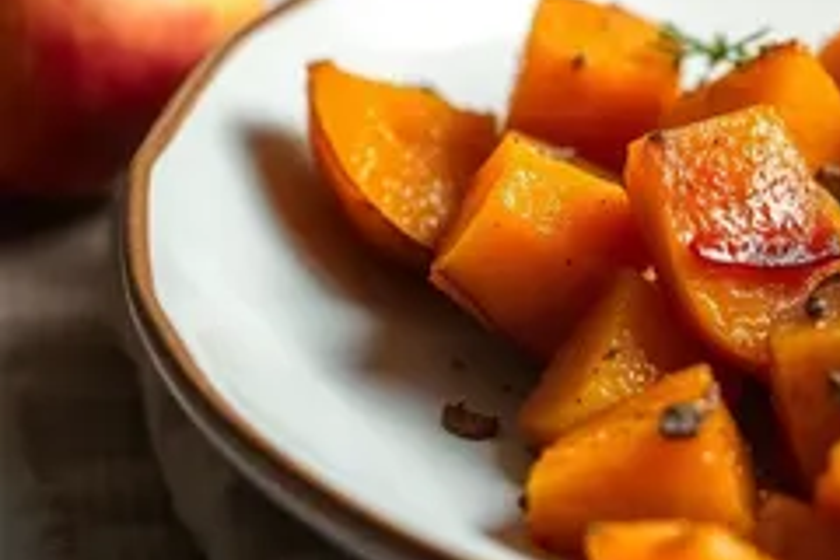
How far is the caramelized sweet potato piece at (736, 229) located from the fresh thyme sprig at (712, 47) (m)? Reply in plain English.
Between the caramelized sweet potato piece at (736, 229) and the fresh thyme sprig at (712, 47), the distance is 0.089 m.

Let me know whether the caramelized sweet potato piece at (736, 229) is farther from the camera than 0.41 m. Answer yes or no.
Yes

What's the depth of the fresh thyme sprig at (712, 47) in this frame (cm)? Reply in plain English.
Seen from the camera, the fresh thyme sprig at (712, 47) lies at a depth of 83.7 cm.

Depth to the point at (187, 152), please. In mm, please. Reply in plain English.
The point at (187, 152) lies at roughly 802 mm from the camera.

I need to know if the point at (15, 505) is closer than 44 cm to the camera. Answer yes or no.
No

